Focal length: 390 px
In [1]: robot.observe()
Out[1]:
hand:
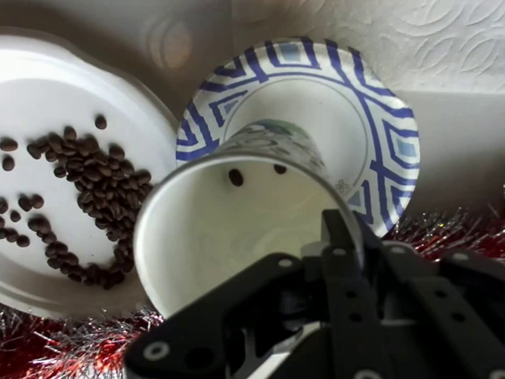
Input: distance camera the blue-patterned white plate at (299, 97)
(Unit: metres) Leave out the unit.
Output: 0.246
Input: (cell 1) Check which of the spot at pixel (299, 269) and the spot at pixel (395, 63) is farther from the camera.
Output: spot at pixel (395, 63)
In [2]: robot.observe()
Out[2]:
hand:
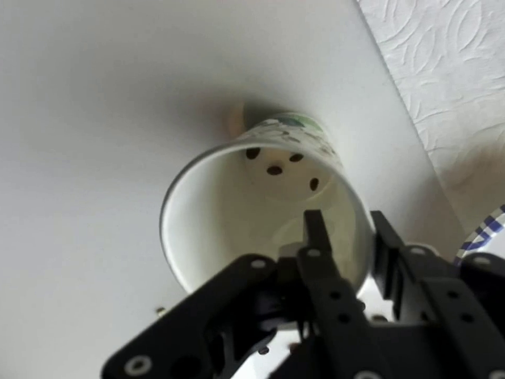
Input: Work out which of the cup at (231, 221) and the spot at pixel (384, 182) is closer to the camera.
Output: cup at (231, 221)
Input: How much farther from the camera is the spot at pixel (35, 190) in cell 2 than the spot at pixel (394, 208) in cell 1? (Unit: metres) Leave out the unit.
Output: 0.053
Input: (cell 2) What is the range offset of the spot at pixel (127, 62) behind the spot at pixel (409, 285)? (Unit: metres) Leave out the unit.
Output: 0.133
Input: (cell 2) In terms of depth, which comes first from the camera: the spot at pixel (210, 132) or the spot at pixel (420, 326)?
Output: spot at pixel (420, 326)
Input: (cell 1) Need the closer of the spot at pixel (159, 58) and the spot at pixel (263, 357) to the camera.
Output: spot at pixel (263, 357)
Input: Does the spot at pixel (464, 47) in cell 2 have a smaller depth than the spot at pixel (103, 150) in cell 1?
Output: Yes
